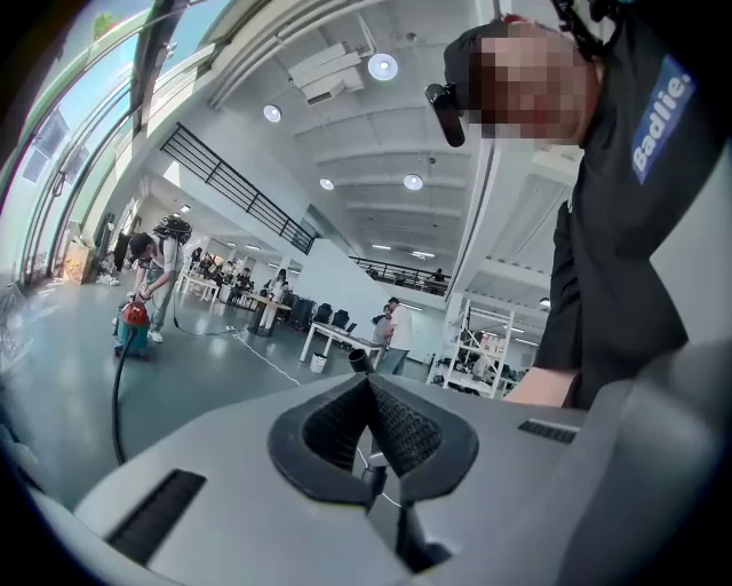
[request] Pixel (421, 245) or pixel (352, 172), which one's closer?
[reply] pixel (352, 172)
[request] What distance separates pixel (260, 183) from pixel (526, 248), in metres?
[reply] about 7.05 m
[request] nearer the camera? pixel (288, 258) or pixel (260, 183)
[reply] pixel (260, 183)
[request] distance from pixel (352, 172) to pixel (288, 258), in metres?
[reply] about 4.31 m
